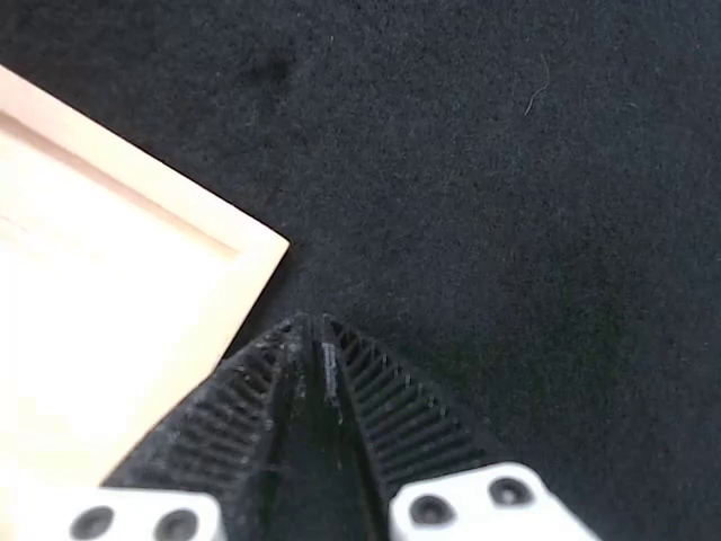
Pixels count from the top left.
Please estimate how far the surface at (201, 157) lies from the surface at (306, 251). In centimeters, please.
My estimate is 3.9 centimeters.
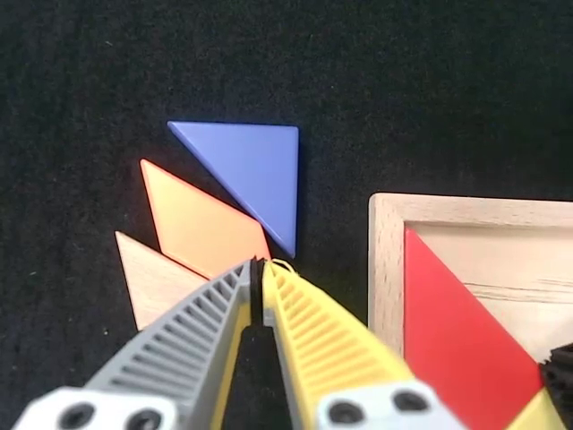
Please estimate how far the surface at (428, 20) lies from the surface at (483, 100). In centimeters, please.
My estimate is 4.0 centimeters.
